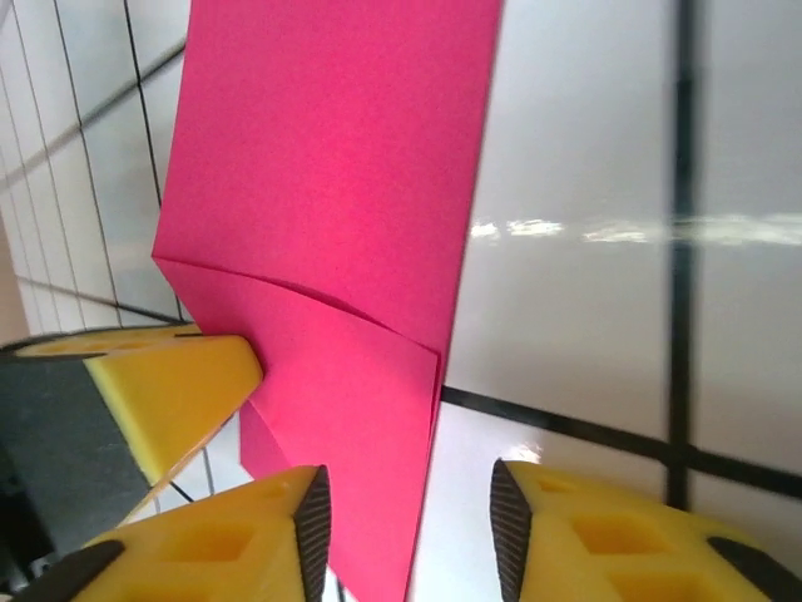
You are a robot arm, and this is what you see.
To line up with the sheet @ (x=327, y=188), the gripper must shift left.
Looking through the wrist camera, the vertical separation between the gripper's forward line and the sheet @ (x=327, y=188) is 0.043 m up.
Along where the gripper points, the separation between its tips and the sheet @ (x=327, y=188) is 0.056 m.
